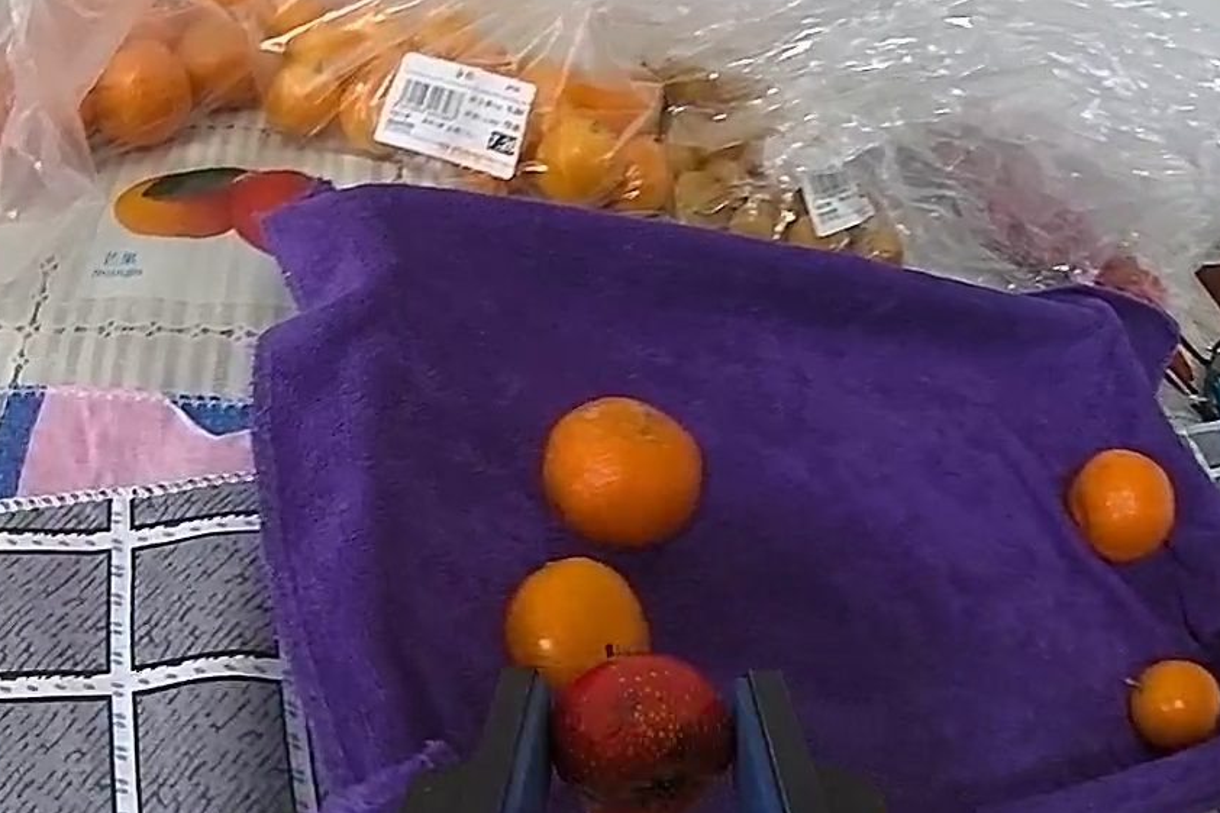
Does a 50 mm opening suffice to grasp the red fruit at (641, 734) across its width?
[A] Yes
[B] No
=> A
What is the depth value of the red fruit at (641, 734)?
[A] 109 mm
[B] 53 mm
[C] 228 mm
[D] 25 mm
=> A
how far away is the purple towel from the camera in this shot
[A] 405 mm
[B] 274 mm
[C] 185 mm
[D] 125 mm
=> B
